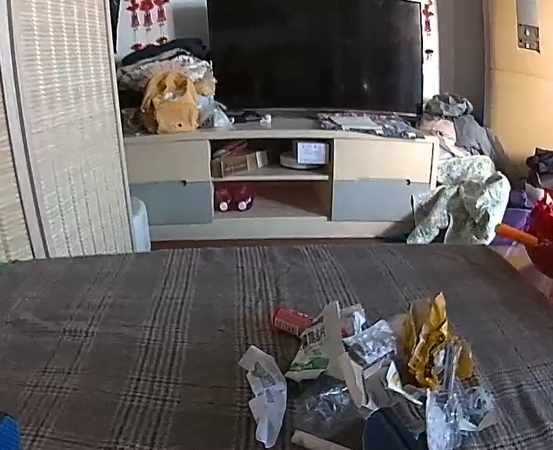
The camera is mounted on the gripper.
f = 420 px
Taking depth into account, the point at (237, 24) and the point at (197, 310) are 1.70 m apart.
Relative to the camera, the point at (24, 18) sits at a depth of 0.70 m.
The camera sees the point at (237, 24) at a depth of 1.87 m.
The extra depth of the point at (459, 23) over the point at (197, 310) is 1.50 m.
Comparing how far the point at (36, 344) and the point at (238, 173) are from the camera, the nearer is the point at (36, 344).
